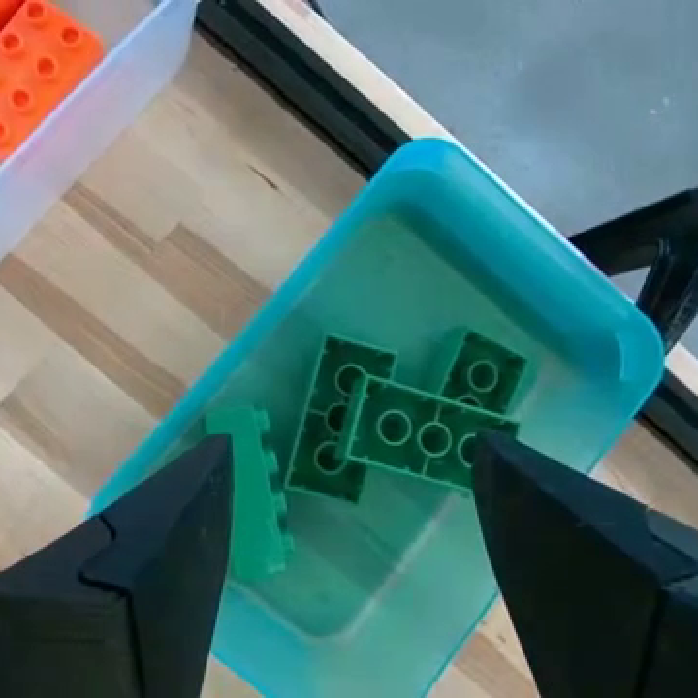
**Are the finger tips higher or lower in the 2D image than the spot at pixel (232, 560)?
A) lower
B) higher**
B

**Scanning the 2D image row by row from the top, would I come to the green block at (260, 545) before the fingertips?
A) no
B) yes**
A

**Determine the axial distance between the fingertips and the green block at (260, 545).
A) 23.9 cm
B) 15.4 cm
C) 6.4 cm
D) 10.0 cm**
D

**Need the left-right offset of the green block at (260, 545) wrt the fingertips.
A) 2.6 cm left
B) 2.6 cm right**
A

